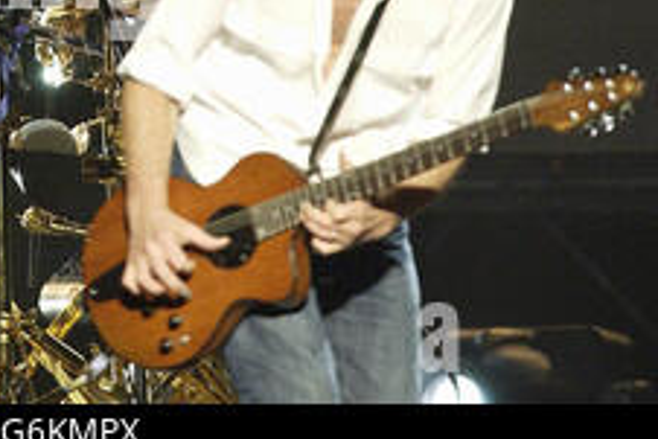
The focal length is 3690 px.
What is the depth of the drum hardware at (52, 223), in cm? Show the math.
Endpoints: (19, 215), (85, 235)
Real size ≈ 21.9 cm
Size in the image = √((85 - 19)² + (235 - 215)²) = 69 px
Depth = focal length · real size / size in the image = 3690 · 21.9 / 69 = 1171.2 cm
